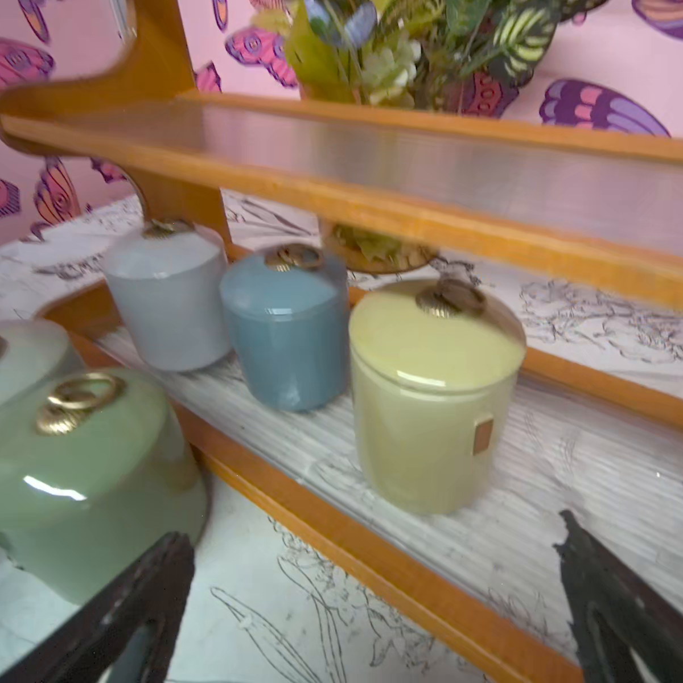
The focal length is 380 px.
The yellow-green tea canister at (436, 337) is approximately 0.072 m in width.
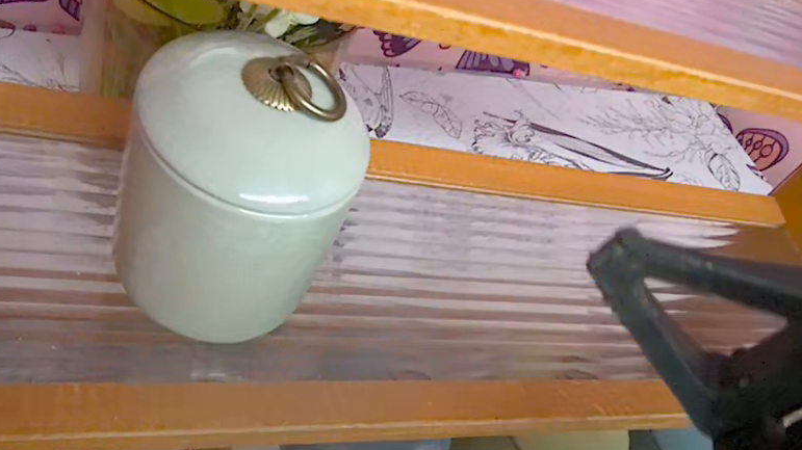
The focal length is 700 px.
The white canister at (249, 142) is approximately 0.068 m in width.
